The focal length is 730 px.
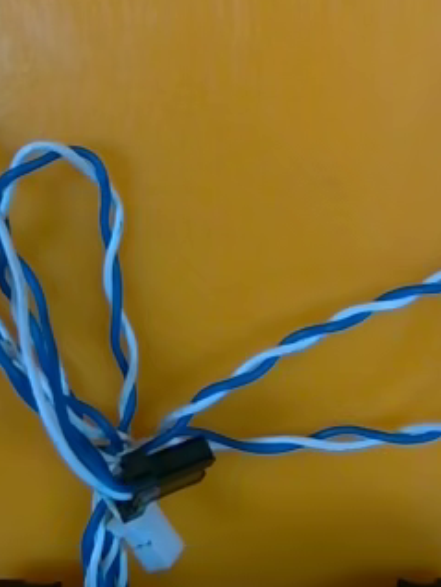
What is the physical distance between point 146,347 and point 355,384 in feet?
0.09

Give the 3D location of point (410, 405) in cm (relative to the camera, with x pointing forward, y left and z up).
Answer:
(9.7, -2.5, -1.5)

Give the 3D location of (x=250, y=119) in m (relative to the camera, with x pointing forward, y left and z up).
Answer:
(0.088, -0.004, 0.021)

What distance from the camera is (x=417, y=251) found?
3.59 inches

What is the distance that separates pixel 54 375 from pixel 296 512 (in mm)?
39

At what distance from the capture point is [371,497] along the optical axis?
0.330ft

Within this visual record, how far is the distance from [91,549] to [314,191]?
0.182 ft

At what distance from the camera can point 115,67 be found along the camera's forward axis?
8.7 cm

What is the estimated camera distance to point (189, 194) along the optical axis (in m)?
0.09

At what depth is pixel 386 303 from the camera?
92mm

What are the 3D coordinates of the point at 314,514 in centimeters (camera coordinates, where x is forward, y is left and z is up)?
(10.2, -1.3, -3.0)

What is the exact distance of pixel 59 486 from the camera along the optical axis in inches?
4.05

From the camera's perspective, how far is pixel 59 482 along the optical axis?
0.10 metres

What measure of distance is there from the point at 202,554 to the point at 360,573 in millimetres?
22

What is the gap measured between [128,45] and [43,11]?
0.01 m

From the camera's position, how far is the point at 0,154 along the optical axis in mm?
90

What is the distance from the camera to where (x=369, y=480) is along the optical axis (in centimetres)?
10.0
